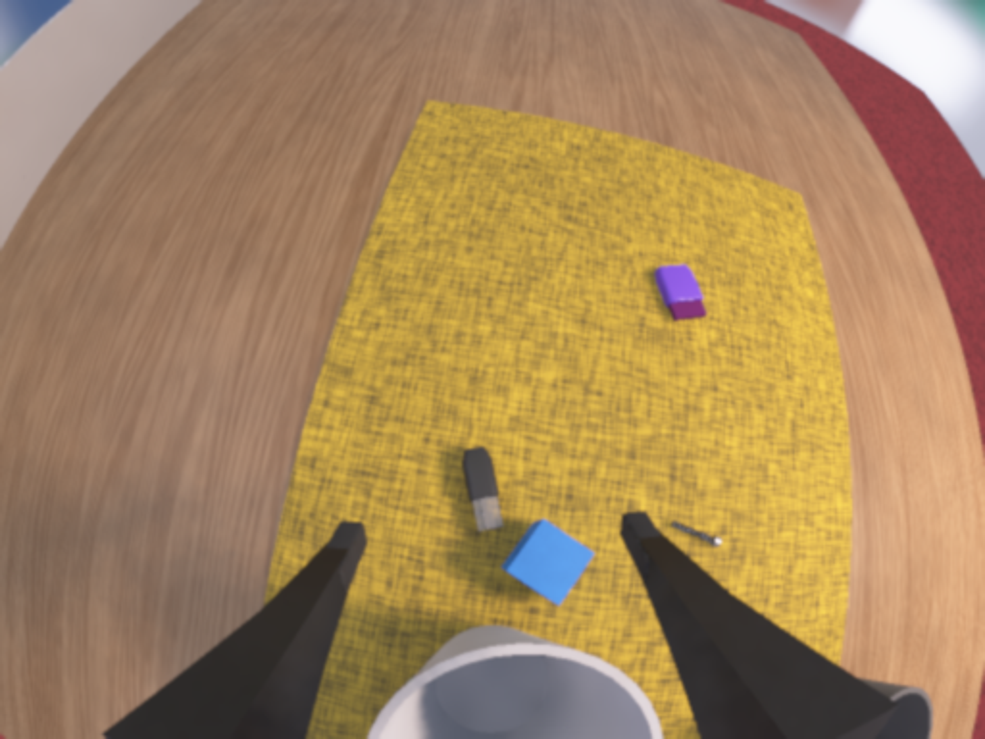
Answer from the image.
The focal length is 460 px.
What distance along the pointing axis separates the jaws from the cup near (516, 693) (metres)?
Looks like 0.039 metres.
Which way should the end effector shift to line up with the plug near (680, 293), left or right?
right
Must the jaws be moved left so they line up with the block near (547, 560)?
no
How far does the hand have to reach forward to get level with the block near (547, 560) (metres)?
Around 0.057 metres forward.
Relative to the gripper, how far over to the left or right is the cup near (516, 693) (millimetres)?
Roughly 12 millimetres right.
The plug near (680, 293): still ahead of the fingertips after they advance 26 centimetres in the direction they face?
no
